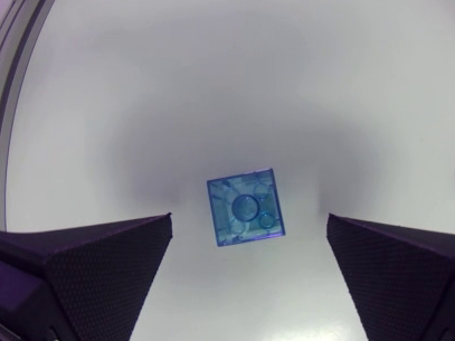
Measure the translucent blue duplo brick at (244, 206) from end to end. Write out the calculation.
Real size ~ 3.1 cm
Edge pixels: (239, 174), (251, 240)
Apparent size = sqrt((251 - 239)**2 + (240 - 174)**2) = 67 px
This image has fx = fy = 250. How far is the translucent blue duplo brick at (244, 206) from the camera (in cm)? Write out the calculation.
Distance from the camera = focal length * real size / apparent size = 250 * 3.1 / 67 = 11.6 cm
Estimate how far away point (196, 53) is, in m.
0.162
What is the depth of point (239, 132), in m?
0.146
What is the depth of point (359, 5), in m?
0.163
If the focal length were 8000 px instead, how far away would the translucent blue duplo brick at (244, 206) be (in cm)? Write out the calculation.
Distance from the camera = focal length * real size / apparent size = 8000 * 3.1 / 67 = 370.1 cm
